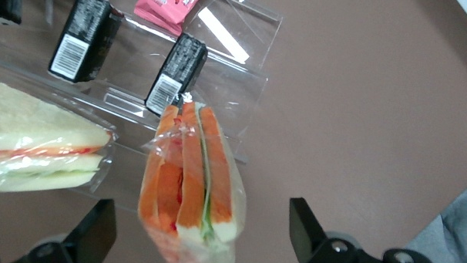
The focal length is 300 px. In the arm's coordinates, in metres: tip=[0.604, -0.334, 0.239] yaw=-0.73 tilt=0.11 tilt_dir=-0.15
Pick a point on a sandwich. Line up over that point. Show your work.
Sandwich: pixel (193, 200)
Spot straight below the gripper: (205, 201)
Offset right in the image ≈ -0.006 m
Offset up in the image ≈ 0.000 m
Image right, in the arm's axes = (cos(yaw), sin(yaw)) = (cos(-0.73), sin(-0.73)) = (0.745, -0.667)
Image up, in the arm's axes = (-sin(yaw), cos(yaw)) = (0.667, 0.745)
Move = offset right × image right + offset up × image up = -0.006 × (0.745, -0.667) + 0.000 × (0.667, 0.745) = (-0.004, 0.004) m
Target = tip + move = (0.604, -0.334) + (-0.004, 0.004) = (0.600, -0.330) m
Length of the move = √((-0.004)² + 0.004²) = 0.006 m
Lined up to begin with (within 0.02 m)? 0.006 < 0.02, so yes
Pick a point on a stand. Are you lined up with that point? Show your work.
Stand: pixel (240, 71)
Spot straight below the gripper: (205, 201)
Offset right in the image ≈ 0.054 m
Offset up in the image ≈ 0.073 m
Image right, in the arm's axes = (cos(yaw), sin(yaw)) = (cos(-0.73), sin(-0.73)) = (0.745, -0.667)
Image up, in the arm's axes = (-sin(yaw), cos(yaw)) = (0.667, 0.745)
Move = offset right × image right + offset up × image up = 0.054 × (0.745, -0.667) + 0.073 × (0.667, 0.745) = (0.089, 0.018) m
Target = tip + move = (0.604, -0.334) + (0.089, 0.018) = (0.693, -0.316) m
Length of the move = √(0.089² + 0.018²) = 0.091 m
Lined up (within 0.02 m)? 0.091 ≥ 0.02, so no
